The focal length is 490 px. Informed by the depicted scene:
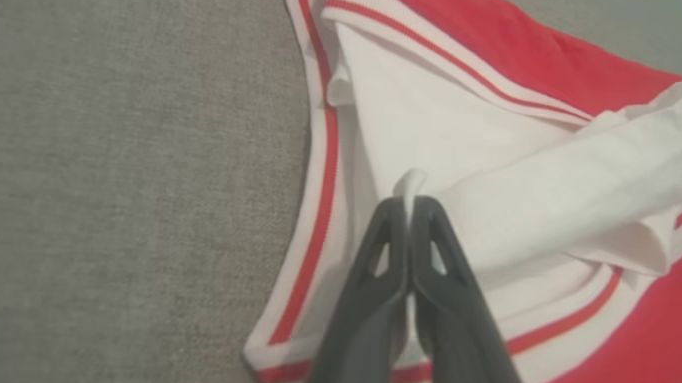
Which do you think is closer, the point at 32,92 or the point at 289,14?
the point at 32,92

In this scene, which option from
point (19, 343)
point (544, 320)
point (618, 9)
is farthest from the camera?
point (618, 9)

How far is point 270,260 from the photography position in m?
0.12

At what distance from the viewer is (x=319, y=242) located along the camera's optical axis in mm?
125

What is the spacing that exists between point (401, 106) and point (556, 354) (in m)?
0.08

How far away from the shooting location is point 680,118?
13.6 cm

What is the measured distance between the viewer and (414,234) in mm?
93

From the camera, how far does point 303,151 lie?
0.14 metres

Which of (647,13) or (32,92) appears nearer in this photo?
(32,92)

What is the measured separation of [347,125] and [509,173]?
4.9 centimetres

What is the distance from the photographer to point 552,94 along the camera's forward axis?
17.4 centimetres

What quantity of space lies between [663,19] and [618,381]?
33.4 centimetres

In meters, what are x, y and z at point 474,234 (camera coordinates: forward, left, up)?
(0.117, -0.033, -0.011)

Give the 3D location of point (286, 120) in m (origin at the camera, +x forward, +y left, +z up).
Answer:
(0.145, 0.015, 0.020)

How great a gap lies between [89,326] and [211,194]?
3.8cm

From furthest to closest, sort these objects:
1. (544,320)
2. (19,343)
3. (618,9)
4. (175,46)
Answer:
(618,9) → (175,46) → (544,320) → (19,343)

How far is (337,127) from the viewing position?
145 mm

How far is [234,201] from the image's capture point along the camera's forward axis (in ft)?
0.41

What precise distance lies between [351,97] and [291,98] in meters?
0.02

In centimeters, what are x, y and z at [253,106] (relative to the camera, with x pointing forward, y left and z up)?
(14.4, 2.4, 2.4)

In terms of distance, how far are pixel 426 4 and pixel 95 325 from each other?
5.09 inches

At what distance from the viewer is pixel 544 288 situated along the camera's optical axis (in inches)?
5.25

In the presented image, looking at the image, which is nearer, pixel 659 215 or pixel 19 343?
pixel 19 343
